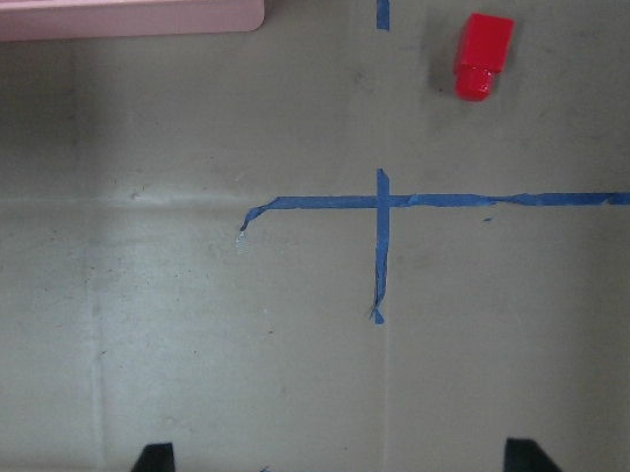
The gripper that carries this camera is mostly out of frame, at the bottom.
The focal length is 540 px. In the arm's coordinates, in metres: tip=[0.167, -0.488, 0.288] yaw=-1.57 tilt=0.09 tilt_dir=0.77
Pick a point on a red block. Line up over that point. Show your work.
Red block: pixel (482, 54)
Spot straight below the gripper: (333, 309)
Error right in the image ≈ 0.112 m
Error up in the image ≈ 0.193 m
Image right, in the arm's axes = (cos(yaw), sin(yaw)) = (cos(-1.57), sin(-1.57)) = (0.001, -1.000)
Image up, in the arm's axes = (-sin(yaw), cos(yaw)) = (1.000, 0.001)
Move = error right × image right + error up × image up = 0.112 × (0.001, -1.000) + 0.193 × (1.000, 0.001) = (0.193, -0.112) m
Target = tip + move = (0.167, -0.488) + (0.193, -0.112) = (0.360, -0.600) m
Distance to move = √(0.193² + (-0.112)²) = 0.223 m
Already lined up (within 0.02 m)? 0.223 ≥ 0.02, so no
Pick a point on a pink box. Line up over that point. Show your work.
Pink box: pixel (98, 20)
Spot straight below the gripper: (333, 309)
Error right in the image ≈ -0.162 m
Error up in the image ≈ 0.218 m
Image right, in the arm's axes = (cos(yaw), sin(yaw)) = (cos(-1.57), sin(-1.57)) = (0.001, -1.000)
Image up, in the arm's axes = (-sin(yaw), cos(yaw)) = (1.000, 0.001)
Move = error right × image right + error up × image up = -0.162 × (0.001, -1.000) + 0.218 × (1.000, 0.001) = (0.218, 0.162) m
Target = tip + move = (0.167, -0.488) + (0.218, 0.162) = (0.385, -0.326) m
Distance to move = √(0.218² + 0.162²) = 0.272 m
Already lined up (within 0.02 m)? 0.272 ≥ 0.02, so no
